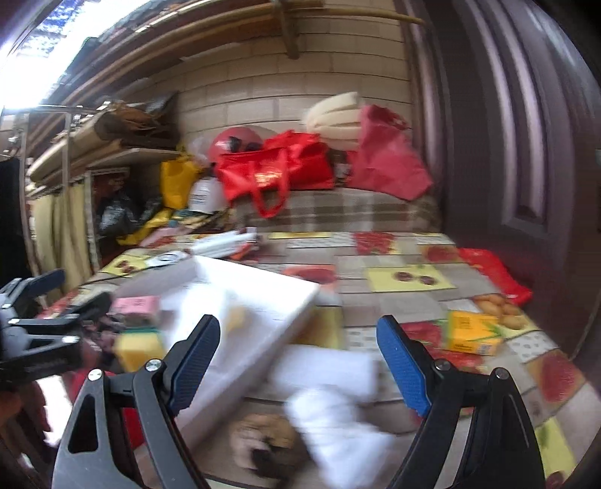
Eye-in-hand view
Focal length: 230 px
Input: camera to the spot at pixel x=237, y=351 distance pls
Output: 23.1cm
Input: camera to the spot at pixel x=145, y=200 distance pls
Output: 93.1cm
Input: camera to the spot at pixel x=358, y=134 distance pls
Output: 72.8cm
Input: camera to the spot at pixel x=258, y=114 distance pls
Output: 97.9cm
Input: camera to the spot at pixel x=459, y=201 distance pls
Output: 65.1cm
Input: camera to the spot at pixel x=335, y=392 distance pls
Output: 14.8cm
